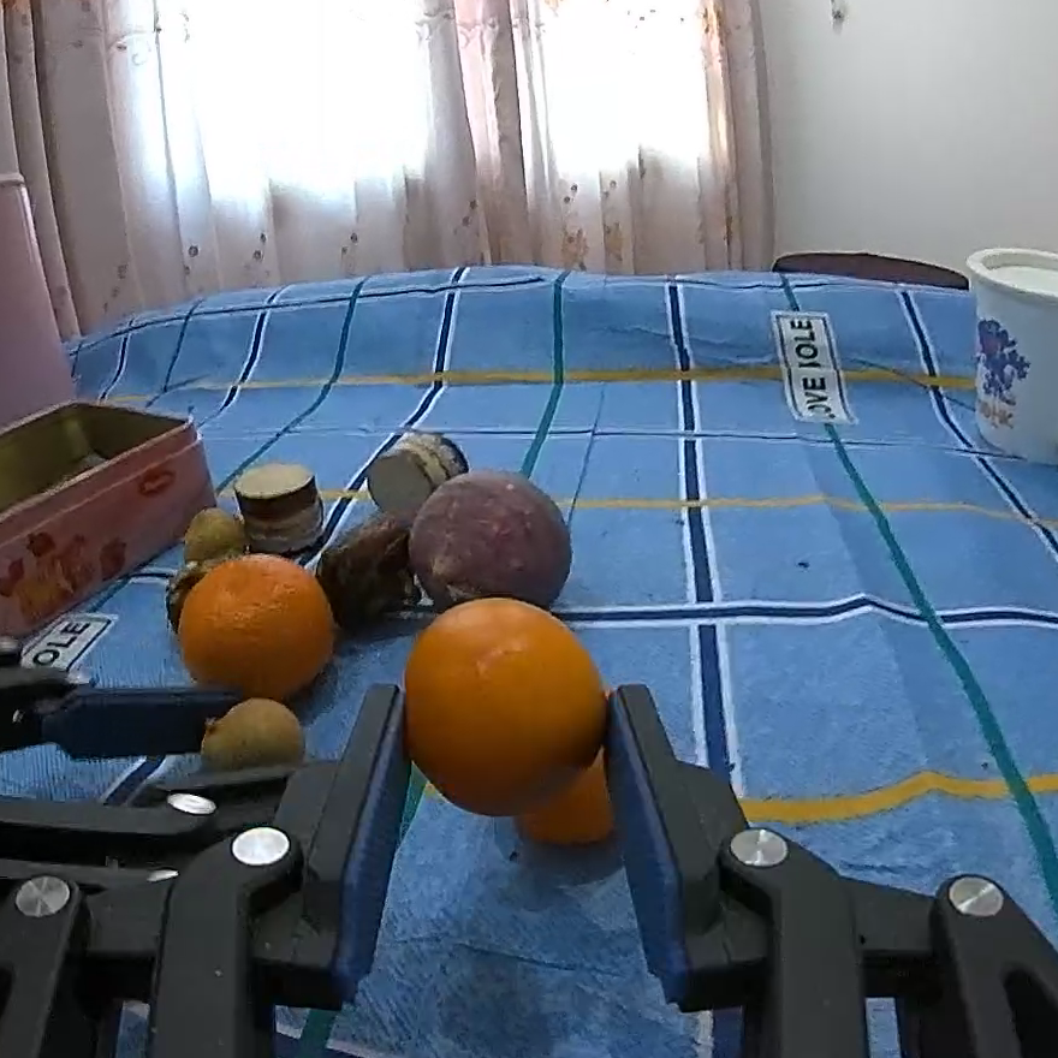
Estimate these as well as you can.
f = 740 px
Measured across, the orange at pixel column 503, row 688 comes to 1.2 inches.
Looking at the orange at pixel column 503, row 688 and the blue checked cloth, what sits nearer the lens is the orange.
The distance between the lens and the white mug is 11.1 inches.
